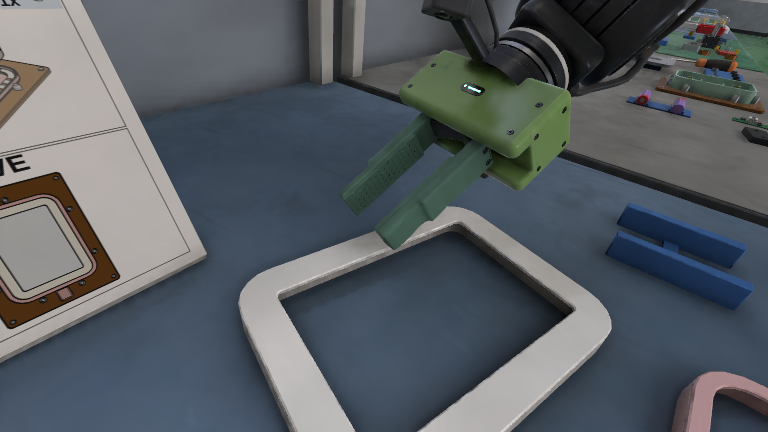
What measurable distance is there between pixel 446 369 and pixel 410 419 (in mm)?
36

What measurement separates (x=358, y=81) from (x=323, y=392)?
592 mm

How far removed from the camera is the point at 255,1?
1.697ft

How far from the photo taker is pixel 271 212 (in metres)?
0.310

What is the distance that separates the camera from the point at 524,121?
8.20 inches

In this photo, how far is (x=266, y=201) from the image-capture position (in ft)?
1.057

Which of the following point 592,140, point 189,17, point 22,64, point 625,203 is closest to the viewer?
point 22,64

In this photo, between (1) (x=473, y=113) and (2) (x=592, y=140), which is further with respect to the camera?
(2) (x=592, y=140)

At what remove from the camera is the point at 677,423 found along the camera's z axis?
7.33 inches

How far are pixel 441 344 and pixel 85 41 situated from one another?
0.911ft

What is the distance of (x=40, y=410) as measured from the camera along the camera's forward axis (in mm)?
168

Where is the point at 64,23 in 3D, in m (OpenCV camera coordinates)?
(-0.182, -0.110, 0.203)

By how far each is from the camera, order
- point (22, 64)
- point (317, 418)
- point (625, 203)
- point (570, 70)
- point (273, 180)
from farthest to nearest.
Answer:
point (625, 203) > point (273, 180) > point (570, 70) > point (22, 64) > point (317, 418)

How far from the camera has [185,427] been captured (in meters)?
0.168

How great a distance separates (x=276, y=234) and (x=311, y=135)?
19.8cm

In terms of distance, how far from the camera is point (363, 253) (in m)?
0.253

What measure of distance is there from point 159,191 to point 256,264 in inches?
3.10

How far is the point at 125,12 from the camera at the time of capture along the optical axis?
404mm

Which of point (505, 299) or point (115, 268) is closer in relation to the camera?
point (115, 268)

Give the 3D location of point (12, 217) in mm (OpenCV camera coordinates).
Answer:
(-193, 1, 185)

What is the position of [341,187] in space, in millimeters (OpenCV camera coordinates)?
(-42, -28, 354)

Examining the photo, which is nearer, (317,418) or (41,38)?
(317,418)

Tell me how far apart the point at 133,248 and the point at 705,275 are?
15.72 inches
